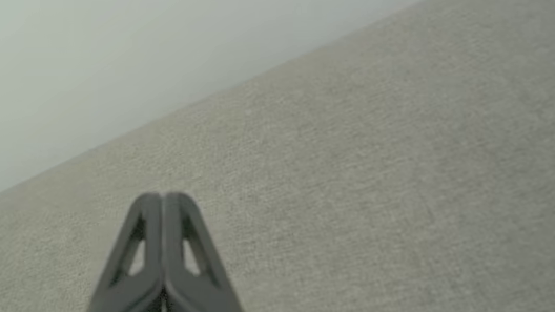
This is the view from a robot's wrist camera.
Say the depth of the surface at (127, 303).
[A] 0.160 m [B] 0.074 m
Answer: B
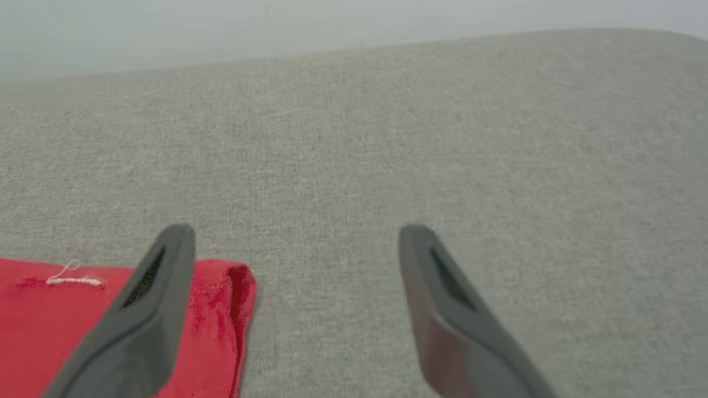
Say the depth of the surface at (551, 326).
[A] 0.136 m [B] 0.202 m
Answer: B
